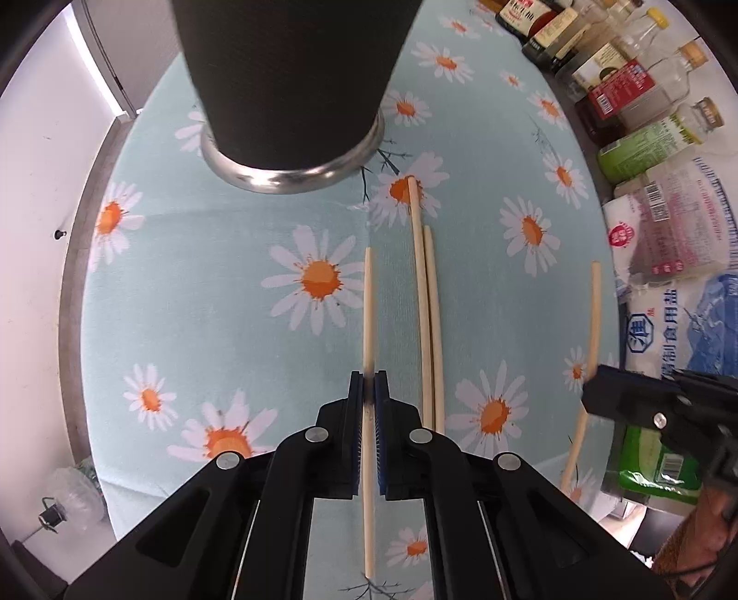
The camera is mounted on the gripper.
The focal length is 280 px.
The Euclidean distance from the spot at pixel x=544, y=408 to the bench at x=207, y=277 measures 0.233 m.
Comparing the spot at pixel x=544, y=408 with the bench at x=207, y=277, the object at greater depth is the spot at pixel x=544, y=408.
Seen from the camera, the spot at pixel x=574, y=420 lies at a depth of 0.178 m.
